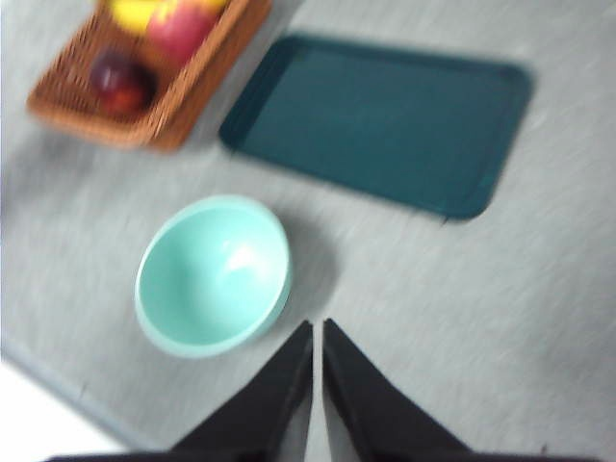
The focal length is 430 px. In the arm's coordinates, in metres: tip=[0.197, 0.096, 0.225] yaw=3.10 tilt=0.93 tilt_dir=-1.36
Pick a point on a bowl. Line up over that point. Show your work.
Bowl: pixel (213, 274)
Spot straight below the gripper: (409, 419)
Error right in the image ≈ -0.155 m
Error up in the image ≈ 0.117 m
Image right, in the arm's axes = (cos(yaw), sin(yaw)) = (cos(3.10), sin(3.10)) = (-0.999, 0.042)
Image up, in the arm's axes = (-sin(yaw), cos(yaw)) = (-0.042, -0.999)
Move = error right · image right + error up · image up = -0.155 · (-0.999, 0.042) + 0.117 · (-0.042, -0.999) = (0.150, -0.123) m
Target = tip + move = (0.197, 0.096) + (0.150, -0.123) = (0.347, -0.027) m
Length of the move = √(0.150² + (-0.123)²) = 0.194 m
Lined up already (within 0.02 m)? 0.194 ≥ 0.02, so no
